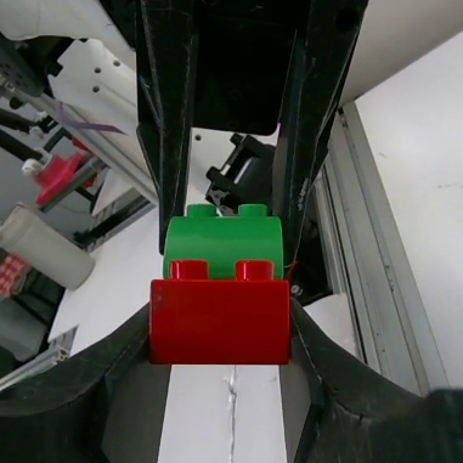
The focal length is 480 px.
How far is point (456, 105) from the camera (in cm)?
55.8
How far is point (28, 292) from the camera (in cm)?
267.1
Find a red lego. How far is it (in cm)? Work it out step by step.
Location: (207, 321)
Opposite edges: (150, 312), (288, 312)
Size in pixels = 288 - 150 = 138 px
True size: about 3.2 cm
Depth = focal length * true size / size in pixels = 480 * 3.2 / 138 = 11.1 cm
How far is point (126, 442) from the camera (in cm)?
8.7
